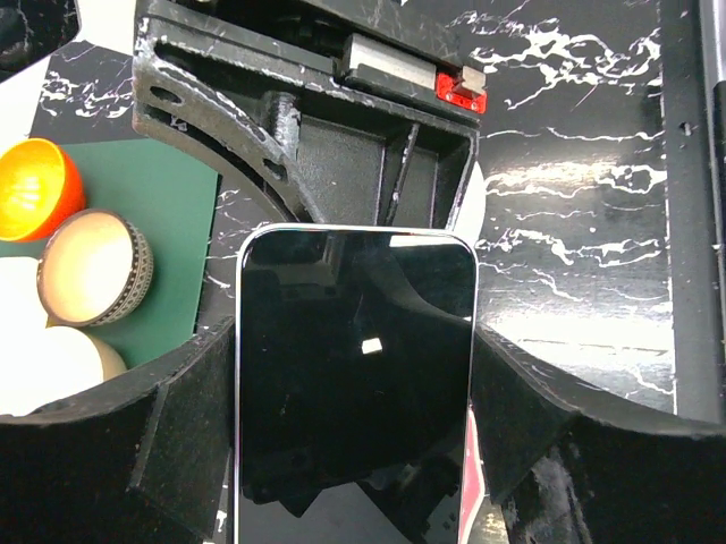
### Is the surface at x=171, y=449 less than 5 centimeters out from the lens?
nope

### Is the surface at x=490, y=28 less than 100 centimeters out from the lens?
yep

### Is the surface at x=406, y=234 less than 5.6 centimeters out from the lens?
nope

